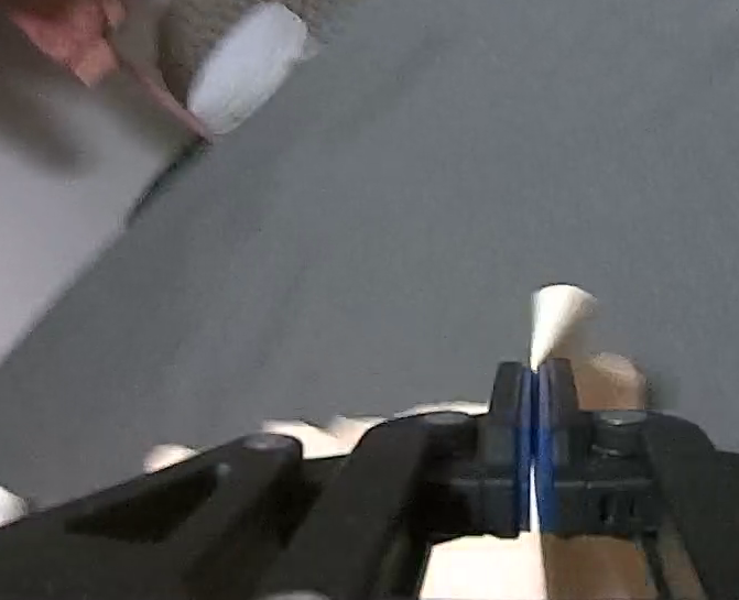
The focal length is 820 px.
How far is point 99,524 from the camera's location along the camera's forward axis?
7.2 cm

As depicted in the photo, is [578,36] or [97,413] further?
[97,413]

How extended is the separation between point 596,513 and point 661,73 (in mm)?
184

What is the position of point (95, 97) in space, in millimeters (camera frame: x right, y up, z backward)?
(-608, 412, -1650)

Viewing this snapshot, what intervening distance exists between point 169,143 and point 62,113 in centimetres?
26.0

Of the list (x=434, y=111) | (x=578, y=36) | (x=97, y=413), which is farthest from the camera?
(x=97, y=413)

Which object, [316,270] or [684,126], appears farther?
[316,270]

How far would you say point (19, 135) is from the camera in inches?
57.26

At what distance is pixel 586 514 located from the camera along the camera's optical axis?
9.1 centimetres

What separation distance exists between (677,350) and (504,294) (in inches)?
2.59

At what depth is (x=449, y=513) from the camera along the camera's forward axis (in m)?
0.09

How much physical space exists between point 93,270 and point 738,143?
47.2 centimetres

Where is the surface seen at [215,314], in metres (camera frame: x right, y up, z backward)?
(-0.074, -0.008, -0.382)

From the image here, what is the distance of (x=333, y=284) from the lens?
0.32 meters

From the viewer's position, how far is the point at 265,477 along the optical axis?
83 millimetres

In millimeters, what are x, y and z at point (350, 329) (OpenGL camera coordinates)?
(-7, -11, -293)

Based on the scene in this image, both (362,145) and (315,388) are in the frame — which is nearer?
(315,388)

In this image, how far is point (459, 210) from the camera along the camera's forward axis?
27.8 cm

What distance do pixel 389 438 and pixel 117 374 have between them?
38.0 cm

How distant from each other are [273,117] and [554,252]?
0.25 meters

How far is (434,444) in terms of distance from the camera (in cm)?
9.6

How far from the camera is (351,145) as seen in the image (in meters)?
0.36

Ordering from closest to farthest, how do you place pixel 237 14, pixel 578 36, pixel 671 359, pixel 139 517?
pixel 139 517, pixel 671 359, pixel 578 36, pixel 237 14
